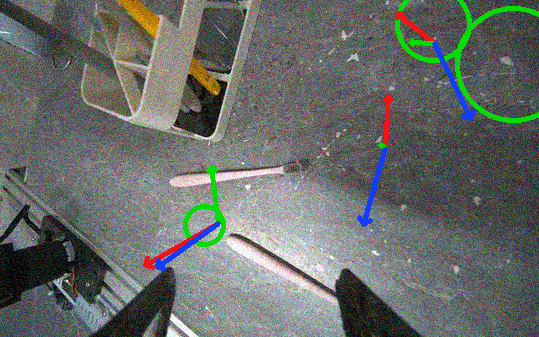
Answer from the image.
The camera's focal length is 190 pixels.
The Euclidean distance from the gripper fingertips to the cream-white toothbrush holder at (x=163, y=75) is 14.3 cm.
